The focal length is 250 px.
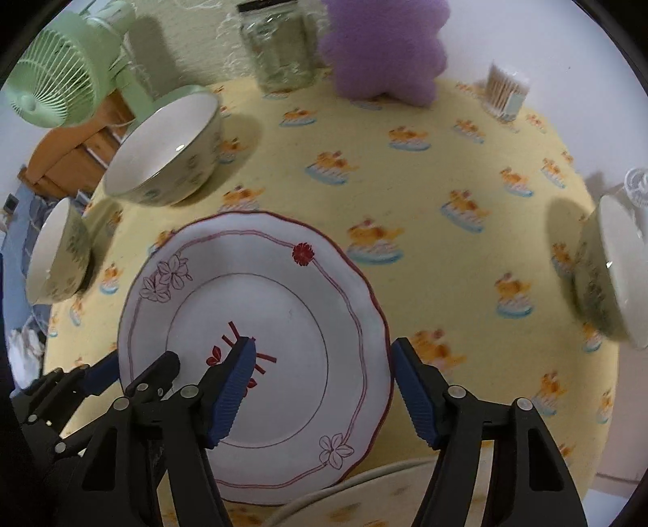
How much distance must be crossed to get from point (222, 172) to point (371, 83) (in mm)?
181

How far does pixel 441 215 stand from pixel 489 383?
5.01 inches

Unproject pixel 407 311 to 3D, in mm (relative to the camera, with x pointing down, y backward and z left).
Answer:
(22, -152, -55)

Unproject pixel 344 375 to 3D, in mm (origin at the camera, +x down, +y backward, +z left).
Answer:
(54, -130, -12)

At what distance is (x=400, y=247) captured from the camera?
16.7cm

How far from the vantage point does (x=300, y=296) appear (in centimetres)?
14.8

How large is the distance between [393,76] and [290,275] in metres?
0.22

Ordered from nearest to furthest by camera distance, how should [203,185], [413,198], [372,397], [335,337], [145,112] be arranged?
[372,397] < [335,337] < [413,198] < [203,185] < [145,112]

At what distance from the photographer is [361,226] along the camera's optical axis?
0.574 feet

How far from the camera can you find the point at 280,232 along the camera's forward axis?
5.74 inches

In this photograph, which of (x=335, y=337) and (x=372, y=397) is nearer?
(x=372, y=397)

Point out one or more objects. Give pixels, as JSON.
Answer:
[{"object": "glass jar", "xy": [279, 49]}, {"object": "green fan", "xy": [60, 69]}]

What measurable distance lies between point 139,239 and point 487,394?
1.071 feet

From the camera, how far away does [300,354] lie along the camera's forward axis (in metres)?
0.14

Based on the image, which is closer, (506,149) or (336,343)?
(336,343)

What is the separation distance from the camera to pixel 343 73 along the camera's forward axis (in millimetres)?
200

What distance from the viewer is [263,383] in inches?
5.60

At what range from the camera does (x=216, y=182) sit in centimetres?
20.8
